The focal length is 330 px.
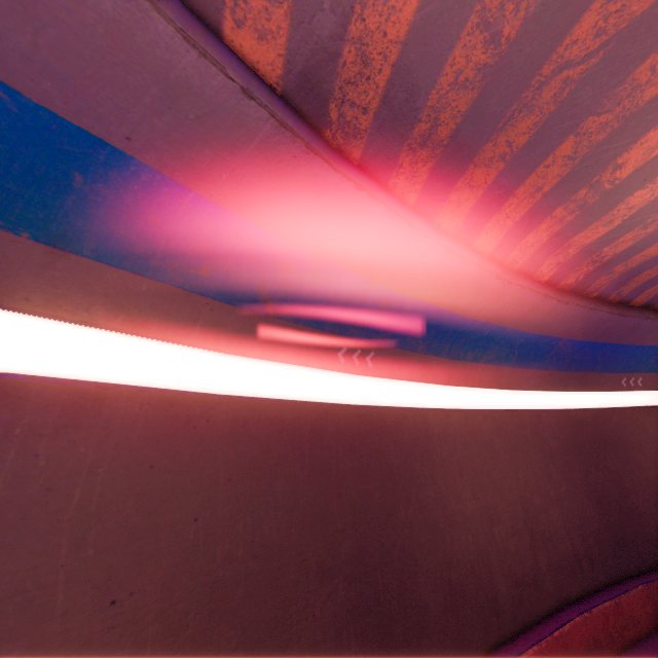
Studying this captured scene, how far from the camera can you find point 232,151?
15.8ft

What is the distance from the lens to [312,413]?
7.57 meters

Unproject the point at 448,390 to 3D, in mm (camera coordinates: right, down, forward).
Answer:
(4340, 2217, 11922)

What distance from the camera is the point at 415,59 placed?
16.3 ft

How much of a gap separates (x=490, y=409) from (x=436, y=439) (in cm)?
383

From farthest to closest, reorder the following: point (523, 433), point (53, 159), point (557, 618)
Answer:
point (523, 433) > point (557, 618) > point (53, 159)

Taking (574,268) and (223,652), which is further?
(574,268)

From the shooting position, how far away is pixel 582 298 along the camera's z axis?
12469 millimetres

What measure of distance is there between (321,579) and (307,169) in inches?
301

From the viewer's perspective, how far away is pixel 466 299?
9.95m

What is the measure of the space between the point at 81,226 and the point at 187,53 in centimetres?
258

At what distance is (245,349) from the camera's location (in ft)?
21.4

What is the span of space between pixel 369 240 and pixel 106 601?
23.4ft

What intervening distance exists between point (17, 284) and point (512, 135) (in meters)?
8.40

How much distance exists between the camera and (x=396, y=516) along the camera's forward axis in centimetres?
834

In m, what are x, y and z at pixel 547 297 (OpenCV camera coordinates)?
(7.46, -1.07, 11.23)

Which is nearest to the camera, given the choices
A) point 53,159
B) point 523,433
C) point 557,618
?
point 53,159

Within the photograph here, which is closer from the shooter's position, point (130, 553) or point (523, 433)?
point (130, 553)

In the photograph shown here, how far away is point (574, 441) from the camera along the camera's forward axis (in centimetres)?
1420

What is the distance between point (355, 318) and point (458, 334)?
179 inches

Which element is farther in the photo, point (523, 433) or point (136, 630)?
point (523, 433)

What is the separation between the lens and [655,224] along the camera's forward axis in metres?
9.54

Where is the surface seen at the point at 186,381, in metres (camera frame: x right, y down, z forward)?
(-2.68, 1.00, 6.19)
